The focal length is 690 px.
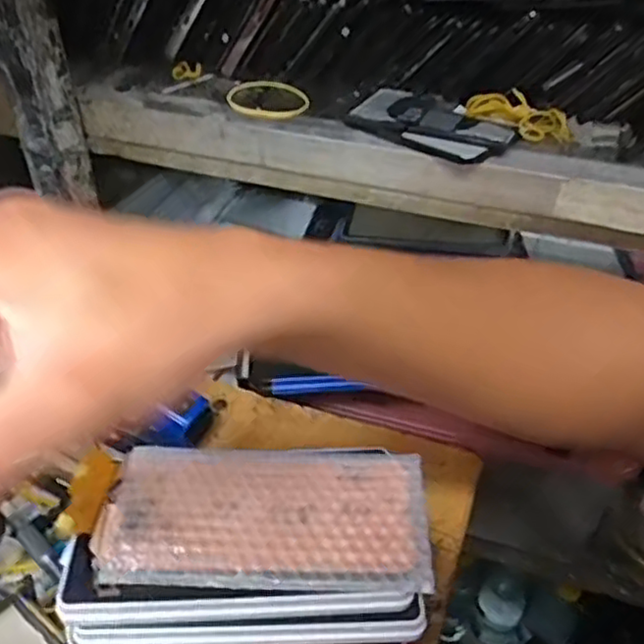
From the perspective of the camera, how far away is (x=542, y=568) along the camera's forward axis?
62.4 centimetres

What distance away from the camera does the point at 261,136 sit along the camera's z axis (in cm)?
40.9

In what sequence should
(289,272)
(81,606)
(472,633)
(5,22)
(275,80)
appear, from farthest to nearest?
(472,633)
(275,80)
(5,22)
(81,606)
(289,272)

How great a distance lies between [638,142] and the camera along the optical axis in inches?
14.48

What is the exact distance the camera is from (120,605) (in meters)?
0.341

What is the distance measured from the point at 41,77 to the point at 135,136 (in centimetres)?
6.4

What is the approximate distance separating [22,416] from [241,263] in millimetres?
78

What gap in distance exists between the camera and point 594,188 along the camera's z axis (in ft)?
1.167

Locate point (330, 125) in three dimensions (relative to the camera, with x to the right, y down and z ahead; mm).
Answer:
(5, -117, 409)

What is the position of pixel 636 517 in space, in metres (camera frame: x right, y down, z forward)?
(0.277, 0.172, 0.604)

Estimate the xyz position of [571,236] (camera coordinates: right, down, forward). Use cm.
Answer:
(13.8, -4.8, 38.0)

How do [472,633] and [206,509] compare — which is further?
[472,633]

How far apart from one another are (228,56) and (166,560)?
1.041ft

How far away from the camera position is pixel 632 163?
36.9cm

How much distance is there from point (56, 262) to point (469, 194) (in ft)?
0.827

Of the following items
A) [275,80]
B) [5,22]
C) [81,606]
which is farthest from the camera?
[275,80]

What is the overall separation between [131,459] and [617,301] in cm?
27.7

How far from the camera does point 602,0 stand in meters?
0.360

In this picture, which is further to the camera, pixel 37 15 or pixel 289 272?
pixel 37 15

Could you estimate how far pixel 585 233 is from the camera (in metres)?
0.375

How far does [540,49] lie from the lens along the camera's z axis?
38.7 cm

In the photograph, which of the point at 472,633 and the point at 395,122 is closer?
the point at 395,122
